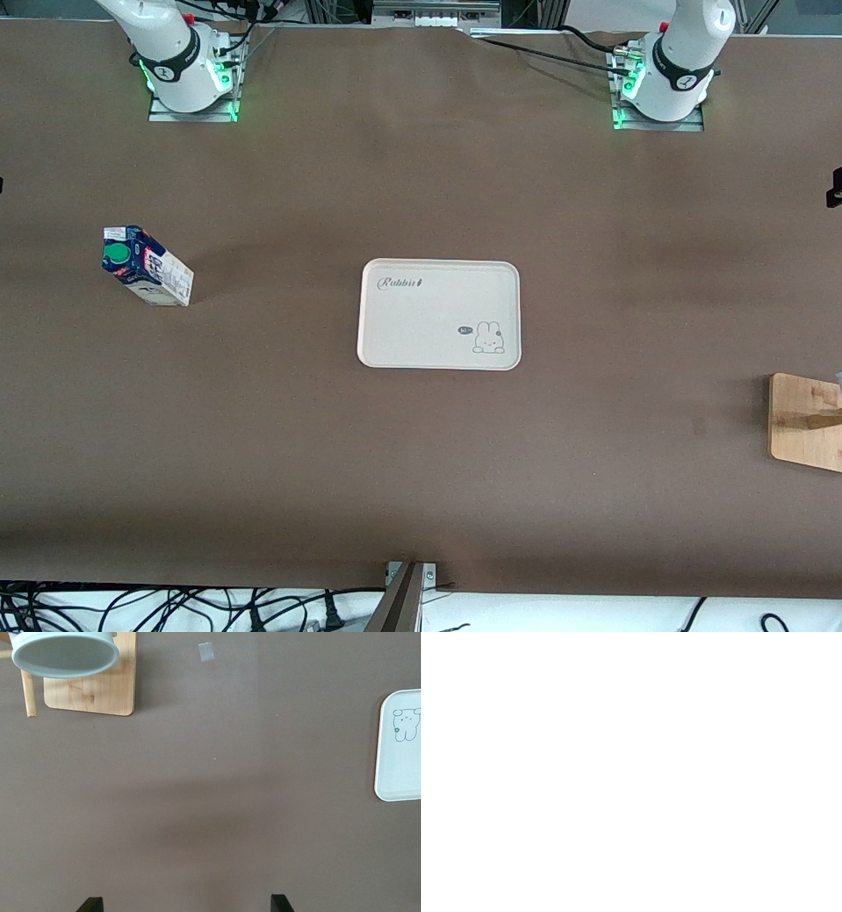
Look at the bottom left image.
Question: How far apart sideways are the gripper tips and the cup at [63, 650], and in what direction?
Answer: 5.8in left.

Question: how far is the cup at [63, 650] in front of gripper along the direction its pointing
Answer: About 6.3in.

